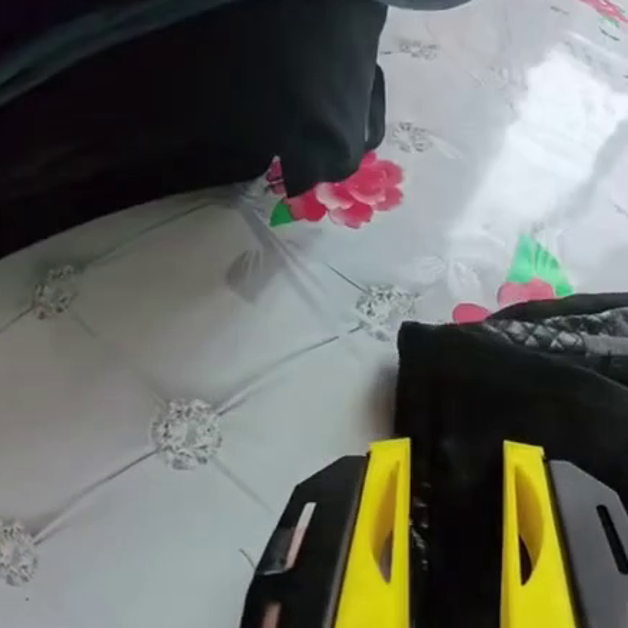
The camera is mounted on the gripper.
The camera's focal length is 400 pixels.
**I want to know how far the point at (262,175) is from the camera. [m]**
0.259 m.

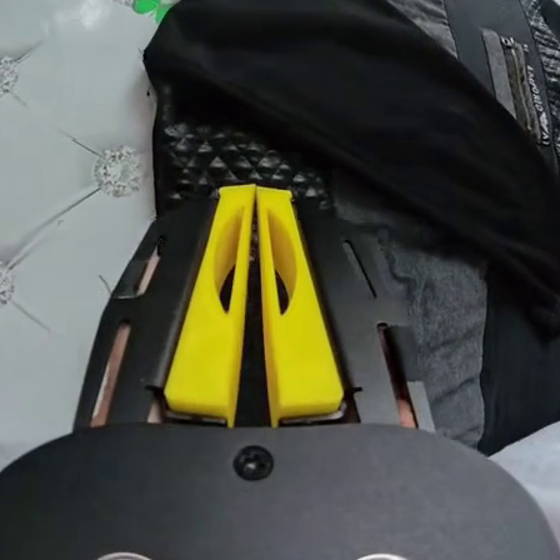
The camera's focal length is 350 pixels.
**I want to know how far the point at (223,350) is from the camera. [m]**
0.075 m.

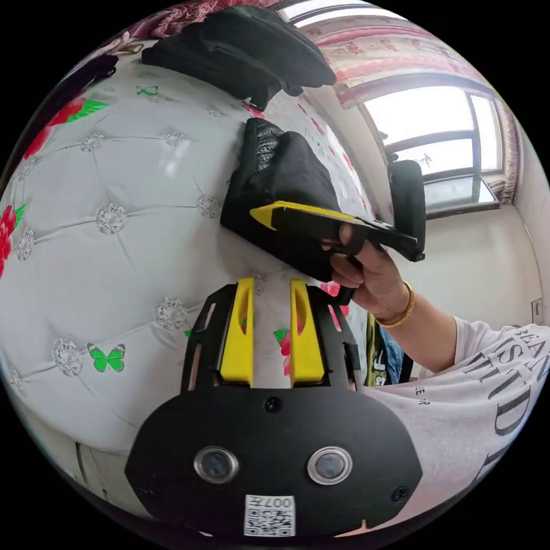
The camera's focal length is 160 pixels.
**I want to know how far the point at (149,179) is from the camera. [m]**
0.127 m.

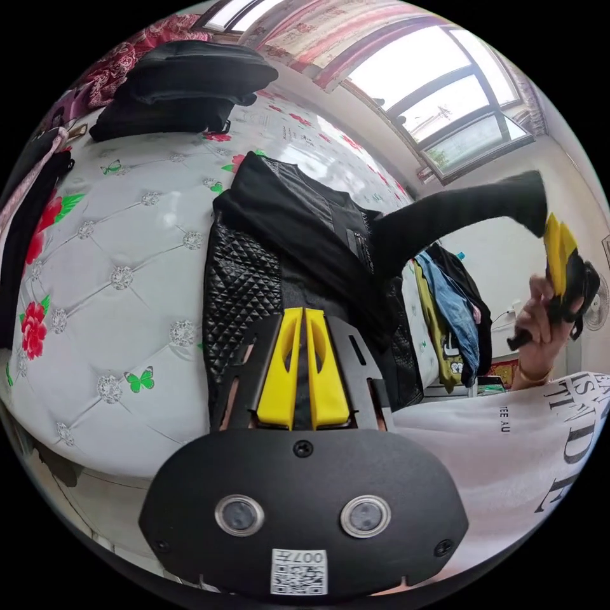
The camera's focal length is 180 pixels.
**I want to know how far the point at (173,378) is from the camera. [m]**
0.166 m.

